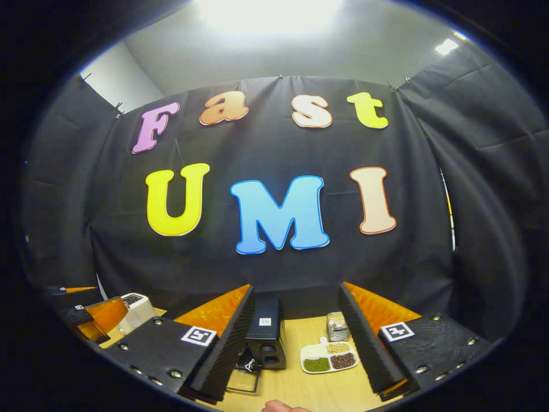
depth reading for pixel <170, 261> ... 64 centimeters.
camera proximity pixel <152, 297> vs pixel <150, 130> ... Pixel <152, 297>.
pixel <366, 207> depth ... 66 centimeters.
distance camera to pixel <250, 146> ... 72 centimeters.
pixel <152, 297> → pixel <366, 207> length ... 102 centimeters.
